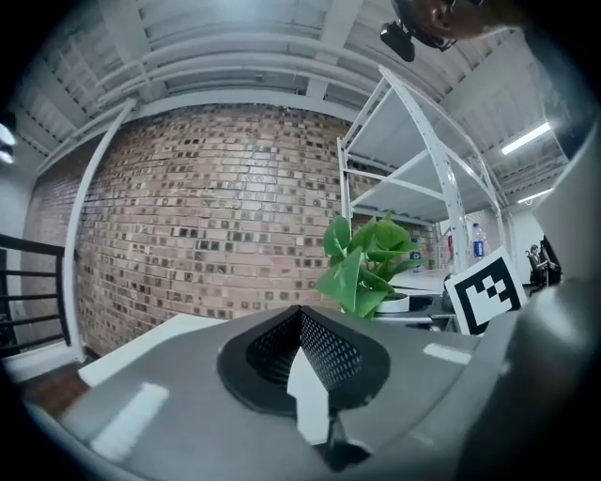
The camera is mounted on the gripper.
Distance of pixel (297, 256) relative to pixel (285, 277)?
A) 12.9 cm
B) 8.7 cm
A) 12.9 cm
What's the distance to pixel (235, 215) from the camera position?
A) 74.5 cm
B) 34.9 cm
A) 74.5 cm
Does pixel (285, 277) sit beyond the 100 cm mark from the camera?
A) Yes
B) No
B) No
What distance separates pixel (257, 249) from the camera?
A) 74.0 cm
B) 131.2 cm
A) 74.0 cm
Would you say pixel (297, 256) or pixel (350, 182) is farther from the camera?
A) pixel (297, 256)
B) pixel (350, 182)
B) pixel (350, 182)
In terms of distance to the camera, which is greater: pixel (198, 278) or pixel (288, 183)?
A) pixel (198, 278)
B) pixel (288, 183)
B) pixel (288, 183)
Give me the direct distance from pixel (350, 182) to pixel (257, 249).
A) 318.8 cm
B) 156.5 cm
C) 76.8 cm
C) 76.8 cm
